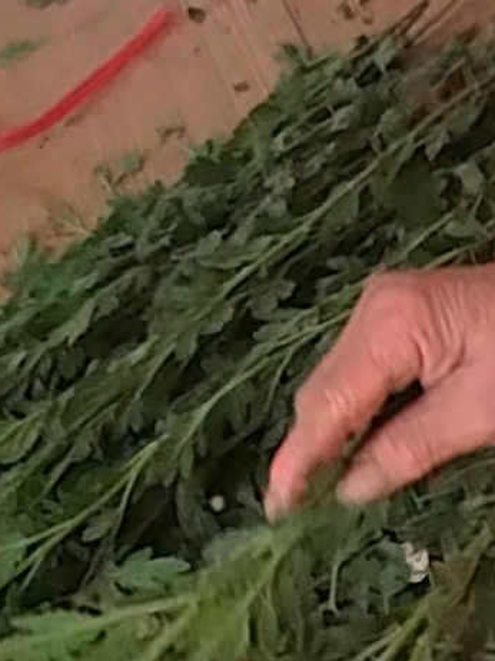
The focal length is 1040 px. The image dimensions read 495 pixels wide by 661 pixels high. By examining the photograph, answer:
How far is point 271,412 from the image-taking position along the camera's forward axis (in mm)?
570

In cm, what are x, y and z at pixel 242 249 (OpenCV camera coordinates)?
(-0.3, -4.8, 61.0)

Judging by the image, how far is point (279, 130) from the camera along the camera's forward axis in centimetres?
71.2

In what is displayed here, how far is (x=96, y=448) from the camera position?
53.8cm

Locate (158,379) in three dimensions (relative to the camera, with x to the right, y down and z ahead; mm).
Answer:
(-48, 26, 559)

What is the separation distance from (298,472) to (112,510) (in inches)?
6.10

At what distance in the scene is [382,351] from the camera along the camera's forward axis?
1.243 feet

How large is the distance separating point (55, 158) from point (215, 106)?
12.6cm

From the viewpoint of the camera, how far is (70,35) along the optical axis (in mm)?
825

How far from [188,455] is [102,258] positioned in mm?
163

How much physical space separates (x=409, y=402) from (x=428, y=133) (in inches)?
12.67

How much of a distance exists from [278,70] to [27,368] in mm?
343

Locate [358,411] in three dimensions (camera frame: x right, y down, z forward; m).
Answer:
(0.040, 0.029, 0.379)

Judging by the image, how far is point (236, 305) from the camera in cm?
58.6

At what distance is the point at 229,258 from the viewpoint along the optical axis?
605 millimetres

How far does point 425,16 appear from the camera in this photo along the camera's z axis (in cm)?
80.2

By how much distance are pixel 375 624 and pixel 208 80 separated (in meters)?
0.434

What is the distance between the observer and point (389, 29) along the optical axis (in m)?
0.797
